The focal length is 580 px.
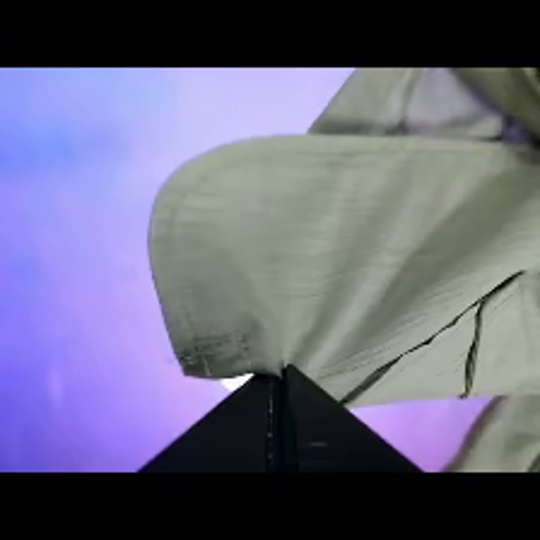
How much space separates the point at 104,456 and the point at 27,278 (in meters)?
0.103

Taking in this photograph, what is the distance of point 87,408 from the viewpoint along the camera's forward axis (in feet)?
0.986

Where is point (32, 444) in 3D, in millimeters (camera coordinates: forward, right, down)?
(293, -111, 84)

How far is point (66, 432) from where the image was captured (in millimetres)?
298

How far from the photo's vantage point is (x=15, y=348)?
11.18 inches

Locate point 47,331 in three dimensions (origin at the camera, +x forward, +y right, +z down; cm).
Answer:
(28.8, -10.2, 2.6)

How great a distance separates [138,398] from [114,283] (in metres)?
0.064

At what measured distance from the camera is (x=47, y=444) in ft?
0.968

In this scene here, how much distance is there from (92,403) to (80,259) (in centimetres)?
7.6

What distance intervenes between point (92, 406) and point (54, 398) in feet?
0.065

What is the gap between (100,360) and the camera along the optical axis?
0.299m

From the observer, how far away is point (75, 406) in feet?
0.978

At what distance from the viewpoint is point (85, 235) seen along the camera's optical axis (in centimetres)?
28.5

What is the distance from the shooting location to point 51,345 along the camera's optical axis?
290mm

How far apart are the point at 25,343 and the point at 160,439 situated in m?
0.089

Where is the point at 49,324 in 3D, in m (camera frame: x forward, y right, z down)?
(0.288, -0.101, 0.022)

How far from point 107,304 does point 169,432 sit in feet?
0.262

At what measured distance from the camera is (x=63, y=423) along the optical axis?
0.297m
